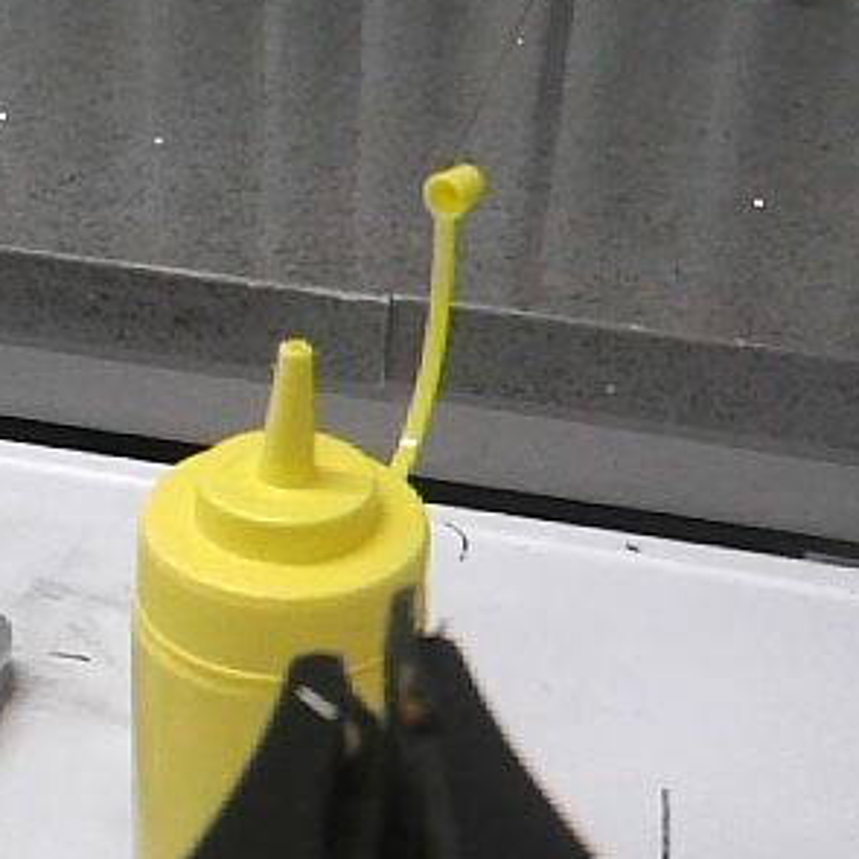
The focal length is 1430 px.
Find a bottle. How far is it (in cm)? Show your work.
Location: (286, 543)
Edge pixels: (144, 512), (427, 552)
Size in the image = √((427 − 144)² + (552 − 512)²) = 286 px
Real size ≈ 5.9 cm
Distance = focal length × real size / size in the image = 1430 × 5.9 / 286 = 29.5 cm
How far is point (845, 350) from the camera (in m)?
0.547
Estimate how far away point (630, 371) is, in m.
0.558
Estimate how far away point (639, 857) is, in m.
0.441
